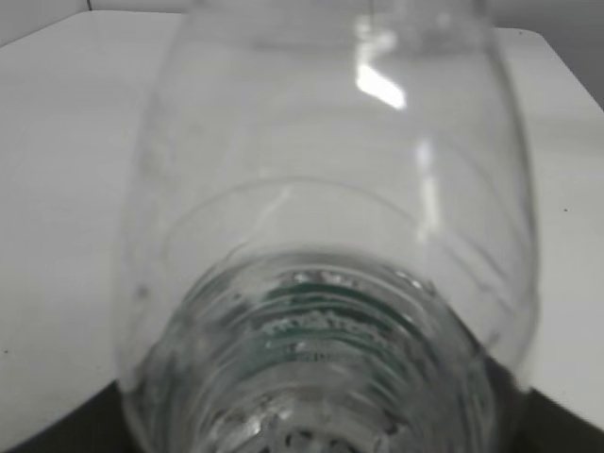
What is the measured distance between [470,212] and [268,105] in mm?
183

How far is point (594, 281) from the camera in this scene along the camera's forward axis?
21.4 cm

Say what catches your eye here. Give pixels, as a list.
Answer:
- green label (311, 310)

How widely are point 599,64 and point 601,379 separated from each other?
20.65 inches

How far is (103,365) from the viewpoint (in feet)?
0.602

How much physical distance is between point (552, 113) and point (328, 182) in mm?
194

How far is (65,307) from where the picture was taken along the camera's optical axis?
0.681 feet

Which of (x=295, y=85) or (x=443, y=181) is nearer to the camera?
(x=443, y=181)

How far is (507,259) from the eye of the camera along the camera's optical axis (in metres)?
0.225

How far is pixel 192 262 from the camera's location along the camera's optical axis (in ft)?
0.742

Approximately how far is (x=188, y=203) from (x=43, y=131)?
0.155 m

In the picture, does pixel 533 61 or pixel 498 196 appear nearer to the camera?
pixel 498 196

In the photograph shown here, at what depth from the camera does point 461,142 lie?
0.315 meters

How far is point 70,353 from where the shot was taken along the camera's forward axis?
0.617 ft

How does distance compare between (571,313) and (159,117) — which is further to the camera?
(159,117)

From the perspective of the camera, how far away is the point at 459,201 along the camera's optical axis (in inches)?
10.29

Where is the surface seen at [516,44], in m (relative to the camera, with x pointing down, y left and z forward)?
(-0.170, -0.219, 0.479)

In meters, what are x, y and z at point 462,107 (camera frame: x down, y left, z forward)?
(-0.080, -0.123, 0.358)
